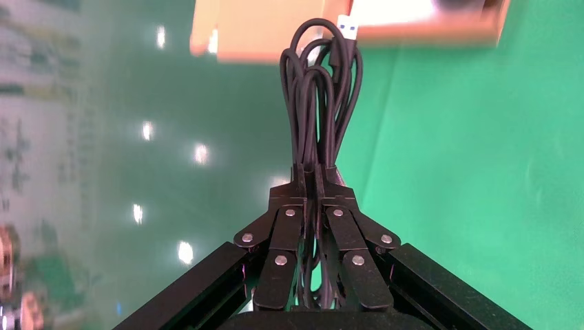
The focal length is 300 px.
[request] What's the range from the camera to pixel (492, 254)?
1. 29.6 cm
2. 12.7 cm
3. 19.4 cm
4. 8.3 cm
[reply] 1. 29.6 cm
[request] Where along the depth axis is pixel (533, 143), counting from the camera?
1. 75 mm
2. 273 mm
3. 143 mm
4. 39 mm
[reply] 2. 273 mm
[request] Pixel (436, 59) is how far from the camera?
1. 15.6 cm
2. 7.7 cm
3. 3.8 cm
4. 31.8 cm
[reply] 4. 31.8 cm
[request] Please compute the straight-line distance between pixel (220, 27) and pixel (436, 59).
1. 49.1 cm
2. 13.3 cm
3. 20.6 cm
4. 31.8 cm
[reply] 4. 31.8 cm
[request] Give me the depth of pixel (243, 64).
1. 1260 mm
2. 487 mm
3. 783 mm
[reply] 2. 487 mm
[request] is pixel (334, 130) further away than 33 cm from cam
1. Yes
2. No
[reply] 2. No
